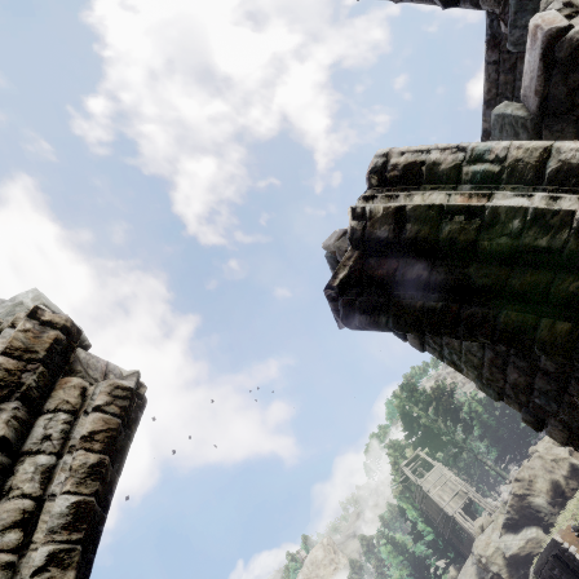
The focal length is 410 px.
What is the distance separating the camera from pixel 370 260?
6.67 feet

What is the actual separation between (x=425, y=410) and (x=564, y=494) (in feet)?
67.6

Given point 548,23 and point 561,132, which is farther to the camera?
point 561,132

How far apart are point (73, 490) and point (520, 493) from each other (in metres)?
31.9

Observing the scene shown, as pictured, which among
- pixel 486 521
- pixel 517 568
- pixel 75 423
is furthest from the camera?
pixel 486 521

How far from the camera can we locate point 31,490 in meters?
1.85

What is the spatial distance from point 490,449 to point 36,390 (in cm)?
5437

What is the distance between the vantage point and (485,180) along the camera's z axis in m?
1.81

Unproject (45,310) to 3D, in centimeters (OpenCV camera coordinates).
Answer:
(-119, 10, 221)

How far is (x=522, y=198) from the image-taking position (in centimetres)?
167

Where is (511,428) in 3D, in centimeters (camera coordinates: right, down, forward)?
(2570, 1588, 4562)

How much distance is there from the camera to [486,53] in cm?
878

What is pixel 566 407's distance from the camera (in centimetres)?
557

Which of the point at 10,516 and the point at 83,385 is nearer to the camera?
the point at 10,516

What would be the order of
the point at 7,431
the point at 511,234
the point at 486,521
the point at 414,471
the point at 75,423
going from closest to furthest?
1. the point at 511,234
2. the point at 7,431
3. the point at 75,423
4. the point at 486,521
5. the point at 414,471

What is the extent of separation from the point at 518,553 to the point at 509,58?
97.8ft

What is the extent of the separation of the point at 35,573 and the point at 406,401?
49.0m

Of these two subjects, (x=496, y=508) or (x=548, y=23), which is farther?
(x=496, y=508)

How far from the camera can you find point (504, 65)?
8.63 m

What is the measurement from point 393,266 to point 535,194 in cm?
69

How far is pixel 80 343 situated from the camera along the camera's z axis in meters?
2.67

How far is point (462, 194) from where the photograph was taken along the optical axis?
179cm

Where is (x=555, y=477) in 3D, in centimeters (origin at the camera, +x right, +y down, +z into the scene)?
(1794, 1257, 2644)
